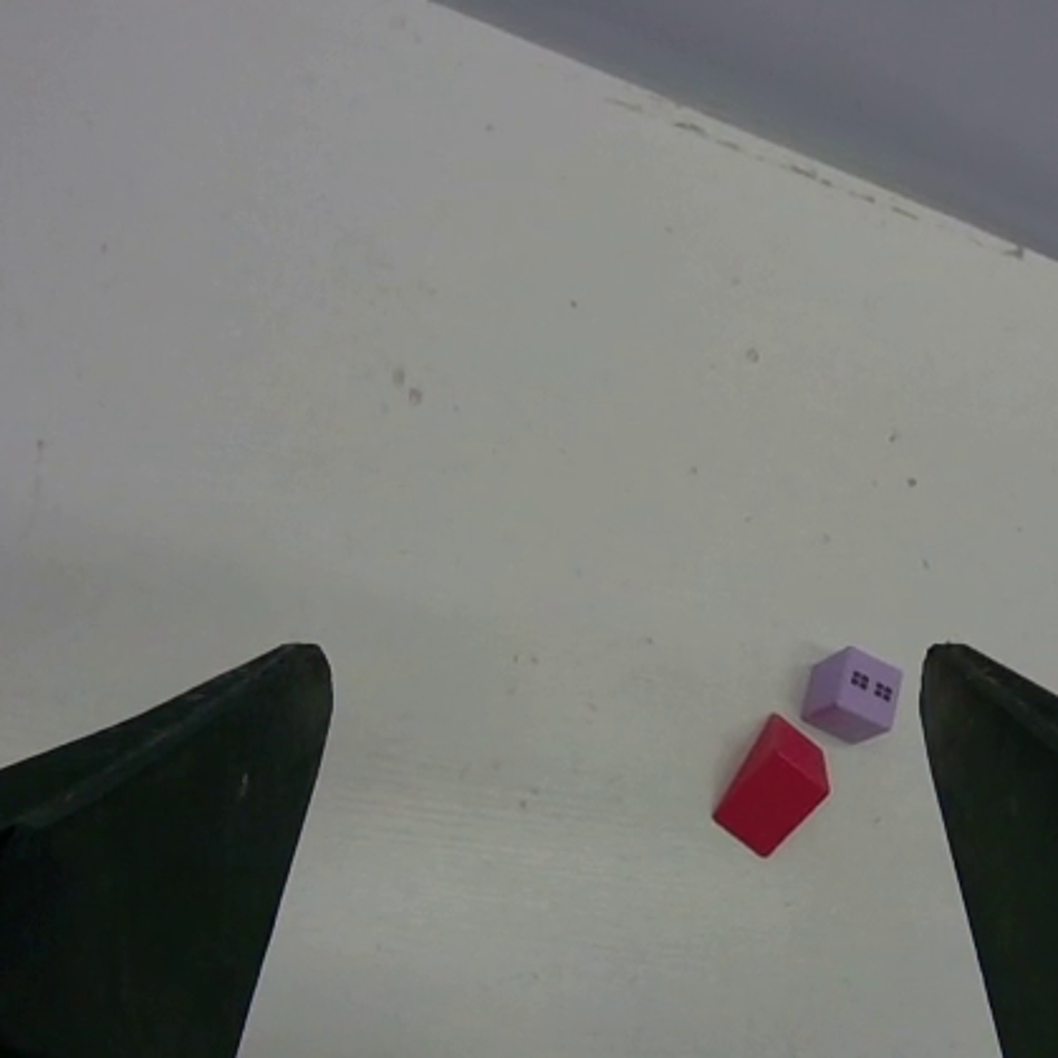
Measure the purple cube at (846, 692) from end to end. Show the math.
Actual size ≈ 4.1 cm
Edges: (810, 674), (894, 716)
Size in pixels = sqrt((894 - 810)^2 + (716 - 674)^2) = 94 px
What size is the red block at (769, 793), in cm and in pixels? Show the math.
Actual size ≈ 5.1 cm
Edges: (737, 837), (809, 740)
Size in pixels = sqrt((809 - 737)^2 + (837 - 740)^2) = 121 px
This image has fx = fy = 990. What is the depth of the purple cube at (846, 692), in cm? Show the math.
Distance = focal length * actual size / size in pixels = 990 * 4.1 / 94 = 43.2 cm
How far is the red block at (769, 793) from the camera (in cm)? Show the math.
Distance = focal length * actual size / size in pixels = 990 * 5.1 / 121 = 41.7 cm
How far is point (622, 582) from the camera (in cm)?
43.4
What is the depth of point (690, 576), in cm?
44.8
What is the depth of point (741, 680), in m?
0.438
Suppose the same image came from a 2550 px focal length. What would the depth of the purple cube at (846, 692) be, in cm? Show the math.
Distance = focal length * actual size / size in pixels = 2550 * 4.1 / 94 = 111.2 cm
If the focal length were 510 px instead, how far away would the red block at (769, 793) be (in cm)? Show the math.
Distance = focal length * actual size / size in pixels = 510 * 5.1 / 121 = 21.5 cm
